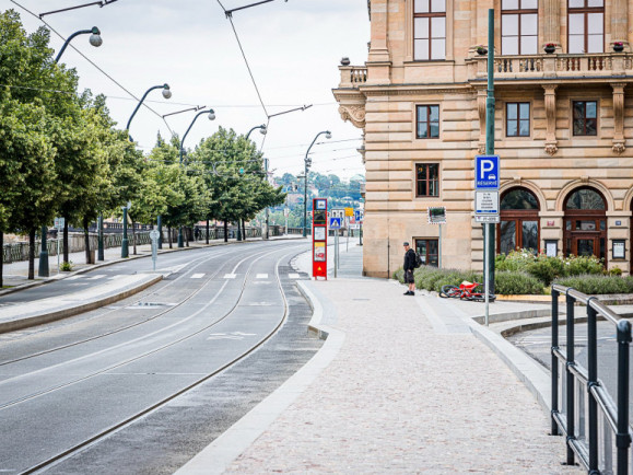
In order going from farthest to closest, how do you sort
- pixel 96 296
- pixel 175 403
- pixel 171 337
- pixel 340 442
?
pixel 96 296 > pixel 171 337 > pixel 175 403 > pixel 340 442

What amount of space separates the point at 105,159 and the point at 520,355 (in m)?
32.6

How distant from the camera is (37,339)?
19013 millimetres

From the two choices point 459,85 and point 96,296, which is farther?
point 459,85

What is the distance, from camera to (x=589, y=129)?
39851 millimetres

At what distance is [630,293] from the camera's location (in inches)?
1138

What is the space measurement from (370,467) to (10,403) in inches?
218

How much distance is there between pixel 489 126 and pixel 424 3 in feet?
56.7

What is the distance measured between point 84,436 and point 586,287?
71.6ft

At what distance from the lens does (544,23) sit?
39.9 meters

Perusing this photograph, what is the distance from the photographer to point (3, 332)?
67.2ft

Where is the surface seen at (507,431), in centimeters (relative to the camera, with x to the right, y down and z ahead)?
(179, 181, 831)

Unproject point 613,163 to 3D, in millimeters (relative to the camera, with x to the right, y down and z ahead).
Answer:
(13224, -3282, 39541)

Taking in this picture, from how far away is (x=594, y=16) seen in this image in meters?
40.2

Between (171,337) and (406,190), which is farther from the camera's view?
(406,190)

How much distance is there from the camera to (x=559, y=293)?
23.4 feet

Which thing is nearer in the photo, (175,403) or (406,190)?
(175,403)

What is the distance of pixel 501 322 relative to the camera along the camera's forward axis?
2137 centimetres

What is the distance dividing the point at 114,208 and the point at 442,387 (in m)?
45.0

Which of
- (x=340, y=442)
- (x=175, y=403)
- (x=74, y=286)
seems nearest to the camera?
(x=340, y=442)

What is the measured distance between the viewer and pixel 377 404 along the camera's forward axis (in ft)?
31.8

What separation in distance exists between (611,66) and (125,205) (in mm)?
29710

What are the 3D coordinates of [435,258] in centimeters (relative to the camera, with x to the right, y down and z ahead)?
(558, 100, 4158)
